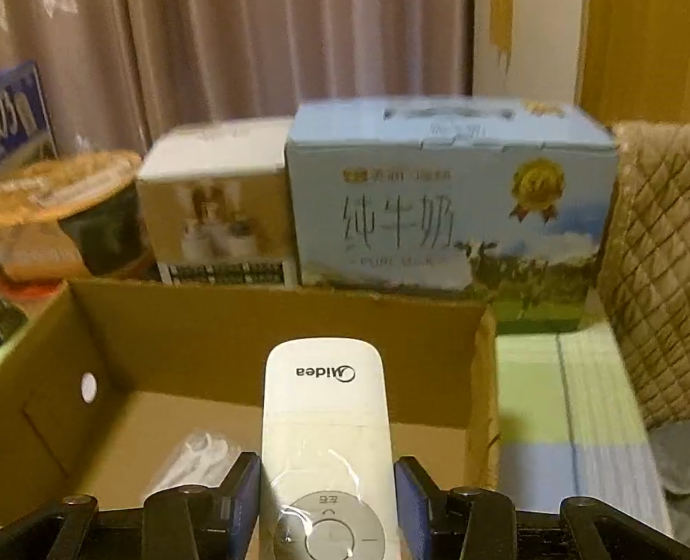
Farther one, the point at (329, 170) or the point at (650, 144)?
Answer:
point at (650, 144)
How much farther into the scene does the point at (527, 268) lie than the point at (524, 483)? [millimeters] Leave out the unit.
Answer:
87
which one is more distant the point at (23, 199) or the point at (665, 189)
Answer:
point at (665, 189)
